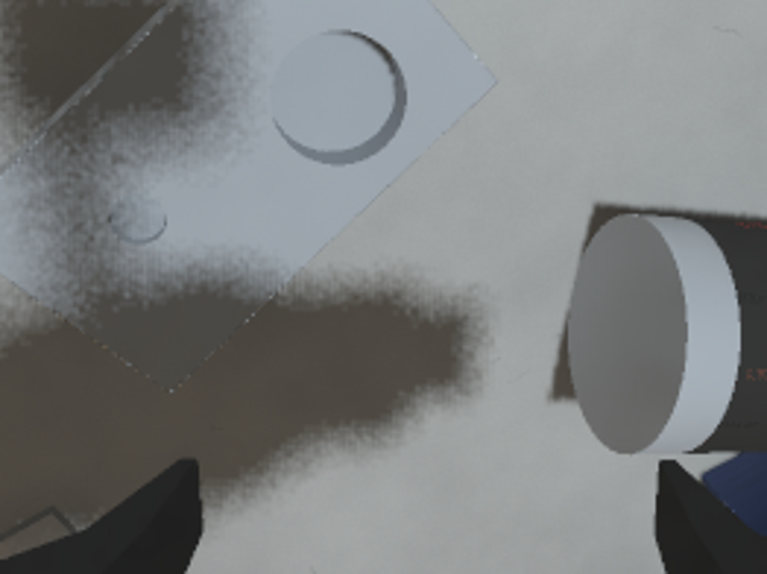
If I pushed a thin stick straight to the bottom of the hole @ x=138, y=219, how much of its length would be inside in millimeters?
4
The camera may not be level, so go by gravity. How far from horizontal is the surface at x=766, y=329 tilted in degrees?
30
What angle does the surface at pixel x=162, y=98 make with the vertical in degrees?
90
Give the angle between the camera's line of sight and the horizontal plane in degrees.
62
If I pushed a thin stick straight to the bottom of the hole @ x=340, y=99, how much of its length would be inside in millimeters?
12
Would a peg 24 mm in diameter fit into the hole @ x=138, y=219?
no
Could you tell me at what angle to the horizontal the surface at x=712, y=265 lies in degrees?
60
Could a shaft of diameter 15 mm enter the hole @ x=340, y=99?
yes
